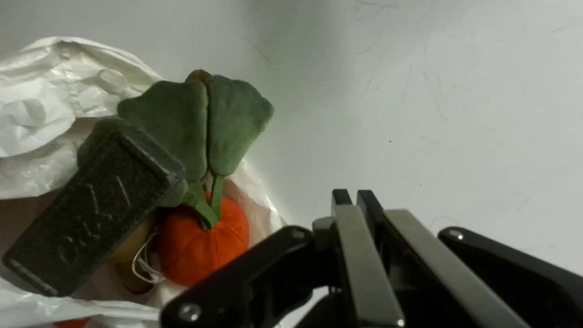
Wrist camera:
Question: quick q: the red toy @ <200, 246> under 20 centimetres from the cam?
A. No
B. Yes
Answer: A. No

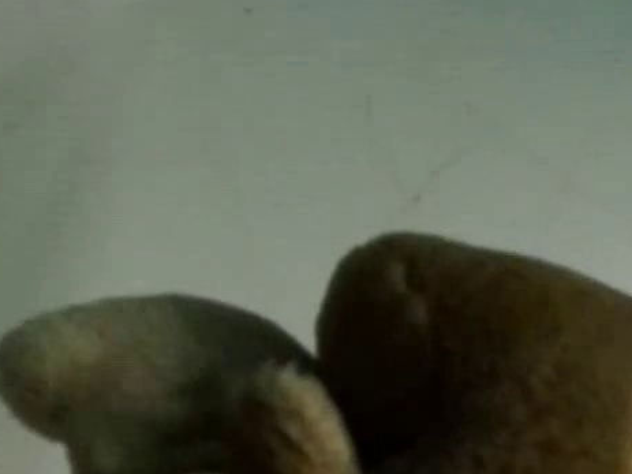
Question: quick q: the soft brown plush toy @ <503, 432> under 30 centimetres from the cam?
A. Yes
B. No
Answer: A. Yes

